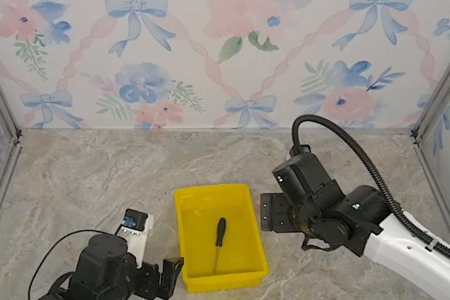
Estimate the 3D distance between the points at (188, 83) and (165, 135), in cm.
16.9
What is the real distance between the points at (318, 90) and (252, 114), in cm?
19.0
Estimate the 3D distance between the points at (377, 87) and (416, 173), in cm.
25.2
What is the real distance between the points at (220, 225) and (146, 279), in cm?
35.4
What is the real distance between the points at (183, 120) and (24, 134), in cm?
47.2
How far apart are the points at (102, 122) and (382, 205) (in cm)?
87.9
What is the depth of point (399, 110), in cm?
120.7
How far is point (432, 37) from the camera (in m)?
1.026
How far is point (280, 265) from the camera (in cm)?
96.6
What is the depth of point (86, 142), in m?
1.202
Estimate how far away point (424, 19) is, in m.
0.993
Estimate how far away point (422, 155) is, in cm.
122.0
